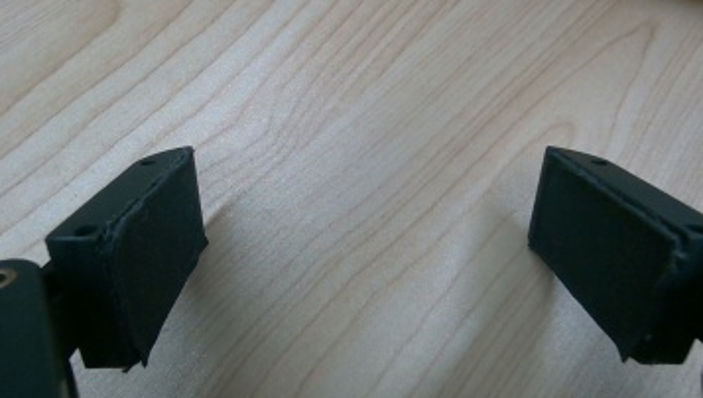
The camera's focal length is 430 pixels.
1. What depth would a depth sensor at the camera report for the spot at column 341, row 345?
11.2 cm.
2. Is it the case that the spot at column 245, row 67 is closer to the camera than the spot at column 514, row 375?
No.
3. Which one is closer to the lens, the spot at column 93, row 306 or the spot at column 384, row 201, in this image?
The spot at column 93, row 306.
4. How far does the camera sit from the spot at column 191, row 190?
9.7 cm.
5. Is the spot at column 314, row 95 at less than 20 cm from the camera?
Yes.
6. How far are the spot at column 514, row 375 and the spot at column 245, row 67 from each other?
12.2 cm.
7. Could you work out the distance between the spot at column 314, row 95 and the spot at column 341, row 345?
7.7 cm.
